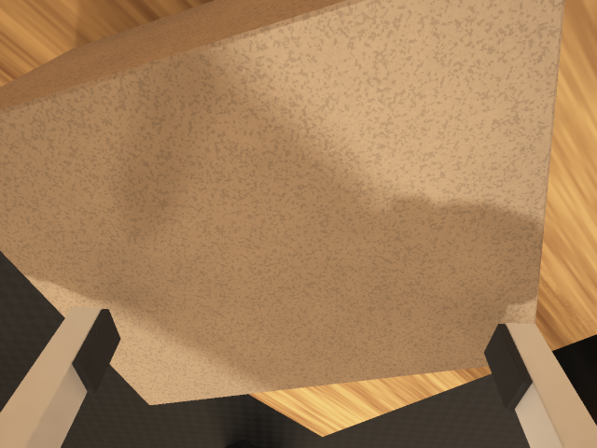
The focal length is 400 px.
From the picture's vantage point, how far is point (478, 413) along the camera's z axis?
1554 mm

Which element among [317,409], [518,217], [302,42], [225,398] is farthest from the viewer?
[225,398]

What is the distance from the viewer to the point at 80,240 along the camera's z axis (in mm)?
106

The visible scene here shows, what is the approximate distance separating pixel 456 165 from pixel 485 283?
0.128 ft

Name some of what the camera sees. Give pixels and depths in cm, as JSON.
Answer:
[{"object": "box", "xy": [289, 188], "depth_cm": 9.3}]

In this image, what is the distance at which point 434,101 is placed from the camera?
0.079m

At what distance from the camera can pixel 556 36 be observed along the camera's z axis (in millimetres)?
71

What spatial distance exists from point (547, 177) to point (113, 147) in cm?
9.6

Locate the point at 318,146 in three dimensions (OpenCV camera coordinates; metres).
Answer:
(0.004, -0.017, 0.086)

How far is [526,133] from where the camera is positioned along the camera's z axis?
8.2 cm

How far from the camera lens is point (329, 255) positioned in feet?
0.343

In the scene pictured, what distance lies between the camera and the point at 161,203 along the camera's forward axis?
0.097m

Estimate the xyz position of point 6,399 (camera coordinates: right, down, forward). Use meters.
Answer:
(-1.207, 0.724, 1.663)

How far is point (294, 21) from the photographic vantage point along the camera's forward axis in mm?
72

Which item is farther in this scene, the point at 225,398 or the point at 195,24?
the point at 225,398

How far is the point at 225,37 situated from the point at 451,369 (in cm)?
11.9

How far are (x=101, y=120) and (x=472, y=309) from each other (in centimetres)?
10.7

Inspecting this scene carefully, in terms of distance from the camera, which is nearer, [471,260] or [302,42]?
[302,42]
